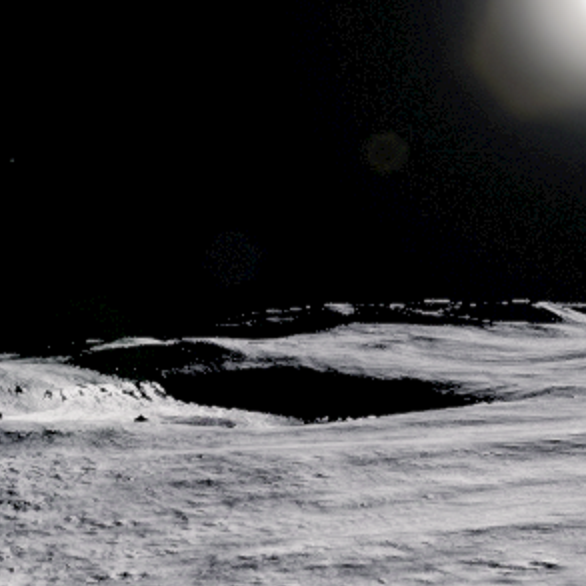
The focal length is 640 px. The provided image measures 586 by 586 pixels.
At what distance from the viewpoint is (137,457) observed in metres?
61.0

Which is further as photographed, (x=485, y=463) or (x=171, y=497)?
(x=485, y=463)

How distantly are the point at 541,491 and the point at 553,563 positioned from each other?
16.3 m

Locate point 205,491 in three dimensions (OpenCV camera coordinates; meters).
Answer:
(-5.66, 12.79, 45.25)

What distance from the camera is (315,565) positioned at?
77.9 feet

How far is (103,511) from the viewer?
4142cm

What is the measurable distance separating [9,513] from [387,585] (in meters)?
31.0

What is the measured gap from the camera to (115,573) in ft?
90.8

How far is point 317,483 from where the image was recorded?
4507 centimetres

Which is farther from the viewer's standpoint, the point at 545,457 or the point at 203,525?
the point at 545,457

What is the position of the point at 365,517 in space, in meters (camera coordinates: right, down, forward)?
(3.64, 10.64, 32.98)

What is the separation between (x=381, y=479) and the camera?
146 feet

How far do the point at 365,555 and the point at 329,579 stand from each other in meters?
3.15

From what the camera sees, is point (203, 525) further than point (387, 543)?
Yes

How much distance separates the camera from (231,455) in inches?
2325

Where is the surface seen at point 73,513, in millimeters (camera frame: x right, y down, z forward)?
(-13019, 12834, 41447)

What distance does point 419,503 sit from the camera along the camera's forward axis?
3519cm

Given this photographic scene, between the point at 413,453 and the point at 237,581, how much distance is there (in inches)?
1289

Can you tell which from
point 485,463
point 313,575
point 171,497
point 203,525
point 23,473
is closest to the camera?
point 313,575

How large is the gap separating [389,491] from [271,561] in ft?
52.1

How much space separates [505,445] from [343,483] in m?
16.8

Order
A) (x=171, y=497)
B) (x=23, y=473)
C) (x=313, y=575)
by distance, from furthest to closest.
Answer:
1. (x=23, y=473)
2. (x=171, y=497)
3. (x=313, y=575)

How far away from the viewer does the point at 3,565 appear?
3174 cm
